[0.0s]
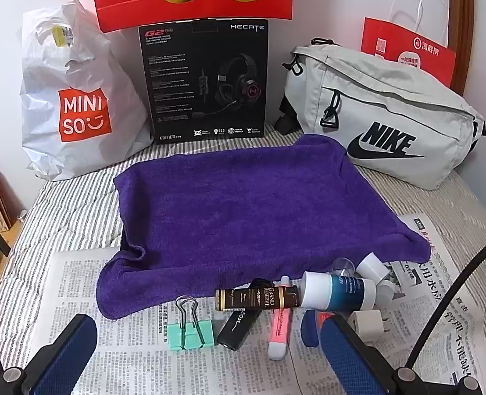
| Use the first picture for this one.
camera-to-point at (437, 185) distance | 428 millimeters |
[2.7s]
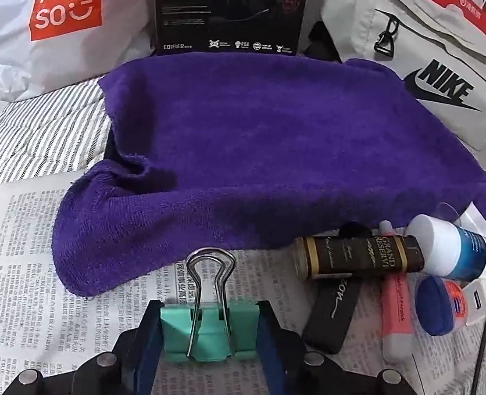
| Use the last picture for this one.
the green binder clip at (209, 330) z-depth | 99 millimeters |
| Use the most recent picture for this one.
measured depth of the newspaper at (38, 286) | 110 millimeters |
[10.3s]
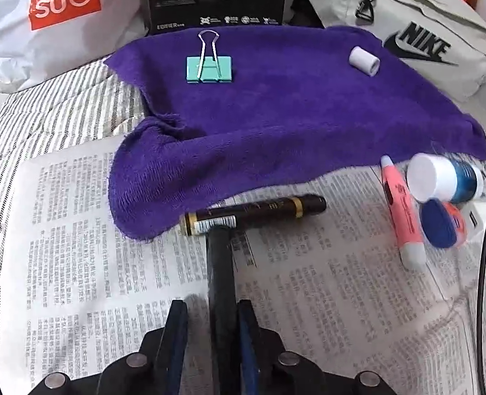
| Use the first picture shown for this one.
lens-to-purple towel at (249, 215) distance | 347 millimeters |
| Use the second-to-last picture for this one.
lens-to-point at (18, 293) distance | 104 millimeters |
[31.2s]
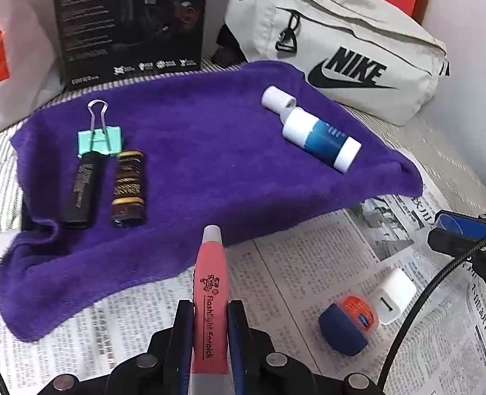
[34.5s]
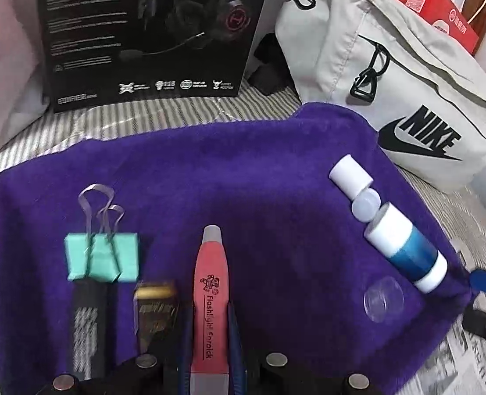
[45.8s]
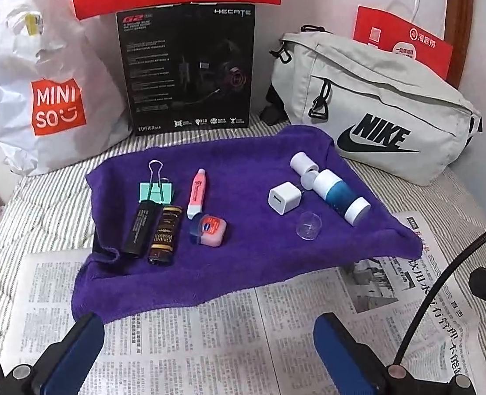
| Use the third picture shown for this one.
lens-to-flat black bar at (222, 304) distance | 104 millimeters |
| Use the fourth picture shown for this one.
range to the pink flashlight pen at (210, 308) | 111 millimeters |
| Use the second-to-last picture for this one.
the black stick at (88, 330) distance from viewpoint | 105 millimeters |
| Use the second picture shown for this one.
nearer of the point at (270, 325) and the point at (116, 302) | the point at (270, 325) |
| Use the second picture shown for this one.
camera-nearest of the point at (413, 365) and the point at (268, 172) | the point at (413, 365) |
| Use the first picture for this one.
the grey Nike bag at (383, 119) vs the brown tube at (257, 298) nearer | the brown tube |
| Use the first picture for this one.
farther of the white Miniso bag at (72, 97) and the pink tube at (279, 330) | the white Miniso bag |
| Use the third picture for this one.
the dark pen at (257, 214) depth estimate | 143 millimeters |
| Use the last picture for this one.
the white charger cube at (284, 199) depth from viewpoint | 311 millimeters |
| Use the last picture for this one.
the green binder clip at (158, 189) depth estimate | 323 millimeters |
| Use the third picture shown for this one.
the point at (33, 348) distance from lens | 92 millimeters |
